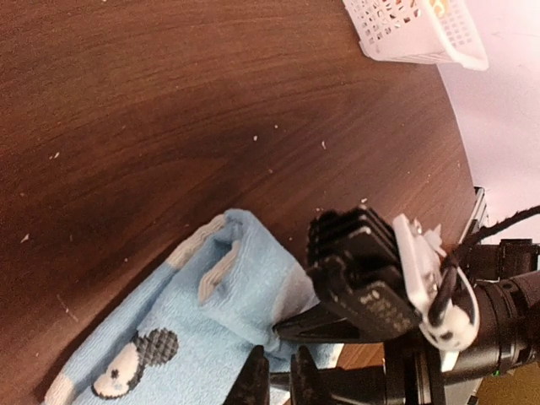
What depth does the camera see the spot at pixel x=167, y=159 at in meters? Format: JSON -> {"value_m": 0.159}
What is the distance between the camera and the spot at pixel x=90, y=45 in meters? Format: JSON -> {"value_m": 0.129}
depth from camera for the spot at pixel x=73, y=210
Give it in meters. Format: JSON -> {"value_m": 0.127}
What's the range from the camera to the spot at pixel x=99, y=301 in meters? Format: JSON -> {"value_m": 0.131}
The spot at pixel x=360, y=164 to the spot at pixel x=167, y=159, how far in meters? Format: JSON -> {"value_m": 0.178}
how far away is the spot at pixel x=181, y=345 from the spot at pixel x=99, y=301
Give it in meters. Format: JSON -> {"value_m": 0.053}
